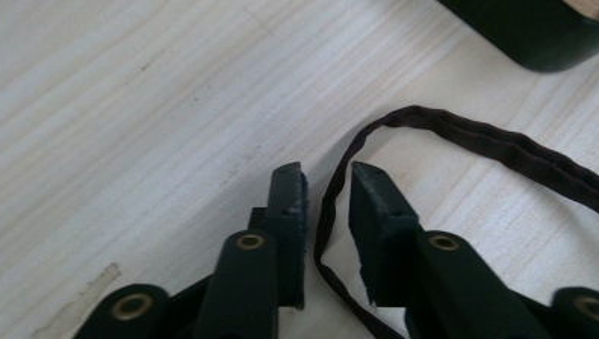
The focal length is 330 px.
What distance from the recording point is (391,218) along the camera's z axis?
0.071 meters

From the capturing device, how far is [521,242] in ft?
0.387

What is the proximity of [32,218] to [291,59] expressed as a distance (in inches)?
4.65

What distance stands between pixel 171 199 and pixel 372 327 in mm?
86

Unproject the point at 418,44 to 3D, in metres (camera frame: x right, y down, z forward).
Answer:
(0.048, -0.051, 0.133)

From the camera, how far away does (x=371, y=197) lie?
0.259 ft

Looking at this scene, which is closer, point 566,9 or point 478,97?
point 566,9

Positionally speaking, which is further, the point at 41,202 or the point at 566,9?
the point at 41,202

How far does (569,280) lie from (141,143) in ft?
0.544

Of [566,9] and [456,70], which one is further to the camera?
[456,70]

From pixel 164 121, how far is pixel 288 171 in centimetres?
6.5

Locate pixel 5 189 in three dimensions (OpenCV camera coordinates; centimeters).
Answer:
(-11.5, 0.8, 12.7)

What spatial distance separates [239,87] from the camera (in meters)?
0.132

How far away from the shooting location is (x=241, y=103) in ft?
0.429

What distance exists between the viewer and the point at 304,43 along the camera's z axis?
13.5cm

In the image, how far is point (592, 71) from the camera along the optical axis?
129 millimetres

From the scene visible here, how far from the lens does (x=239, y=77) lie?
0.435 feet
